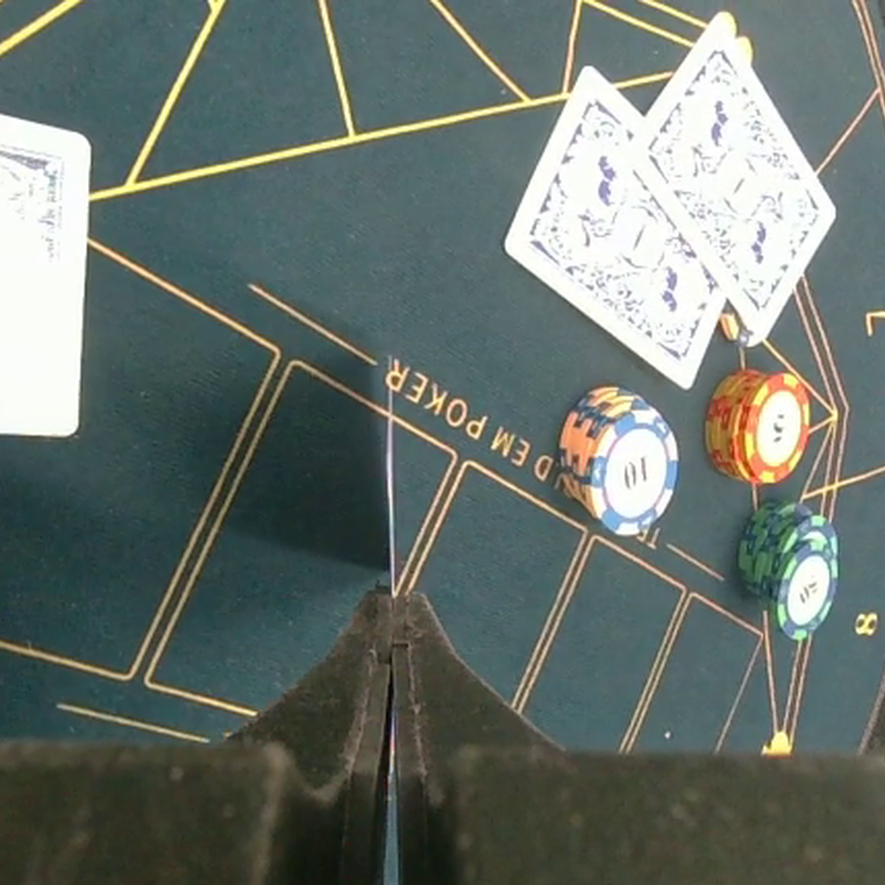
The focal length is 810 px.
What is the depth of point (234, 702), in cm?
21.2
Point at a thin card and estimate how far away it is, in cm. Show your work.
Pixel: (756, 211)
Edges: (677, 70), (793, 286)
Size in the image = √((793 − 677)² + (286 − 70)²) = 245 px
Real size ≈ 8.7 cm
Depth = focal length × real size / size in the image = 810 × 8.7 / 245 = 28.8 cm
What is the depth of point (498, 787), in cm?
3.3
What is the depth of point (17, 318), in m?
0.168
